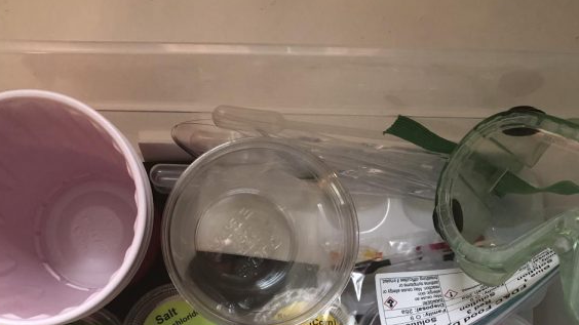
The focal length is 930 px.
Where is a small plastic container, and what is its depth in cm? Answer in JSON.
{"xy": [259, 235], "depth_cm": 42.1}
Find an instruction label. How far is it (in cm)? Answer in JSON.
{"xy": [445, 300], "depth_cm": 40.7}
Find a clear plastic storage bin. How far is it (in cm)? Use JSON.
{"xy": [320, 91], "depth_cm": 42.6}
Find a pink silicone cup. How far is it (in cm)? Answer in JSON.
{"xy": [28, 209], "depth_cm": 42.2}
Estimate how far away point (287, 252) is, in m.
0.421
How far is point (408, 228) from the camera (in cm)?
42.5
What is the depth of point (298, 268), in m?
0.417
